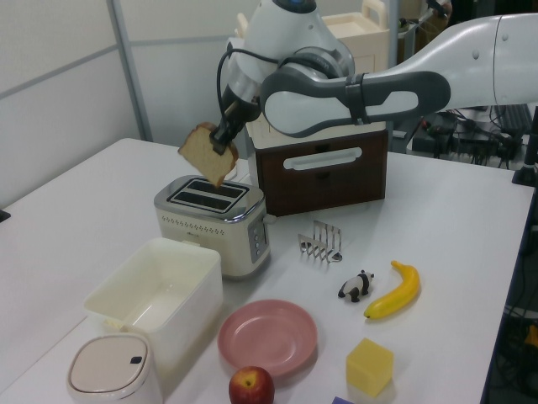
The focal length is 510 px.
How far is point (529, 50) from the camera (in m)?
0.59
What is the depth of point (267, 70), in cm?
79.4
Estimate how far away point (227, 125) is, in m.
0.91
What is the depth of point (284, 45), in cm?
75.1
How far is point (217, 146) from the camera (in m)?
0.99
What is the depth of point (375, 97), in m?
0.66
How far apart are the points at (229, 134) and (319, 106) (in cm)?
29.7
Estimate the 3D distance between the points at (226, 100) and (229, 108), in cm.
1.4
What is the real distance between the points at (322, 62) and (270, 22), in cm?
9.4
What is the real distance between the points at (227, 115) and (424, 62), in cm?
37.3
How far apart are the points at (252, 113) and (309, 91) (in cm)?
21.2
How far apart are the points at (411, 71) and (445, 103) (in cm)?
6.1
